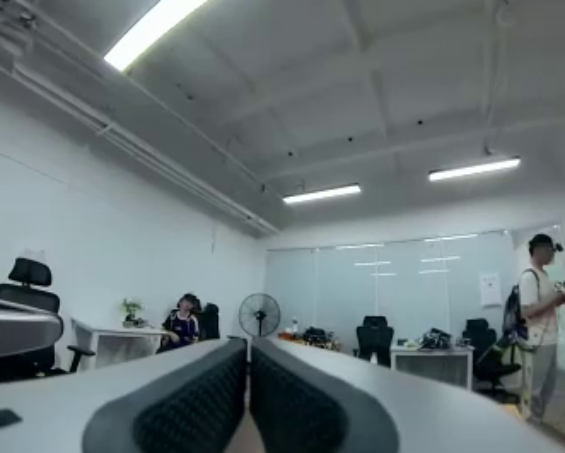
Operator: What's the distance to the surface at 386,175 from the camera position?
Robot: 474 cm
Operator: Relative to the camera, is the surface at 296,170 farther off than the surface at 113,276? Answer yes or no.
Robot: yes
Operator: Along the viewing direction, how far away is the surface at 449,120?
Robot: 331 cm
Operator: how far between the surface at 390,31 and the surface at 386,175
Robot: 282 cm
Operator: Guess how far the surface at 178,96 is from the lens.
Robot: 310 cm
Operator: Camera distance of the surface at 390,31?
Robot: 225 cm
Operator: dist the surface at 178,96 to the surface at 113,276?
Robot: 252 cm
Operator: the depth at the surface at 203,147?
Robot: 391 cm
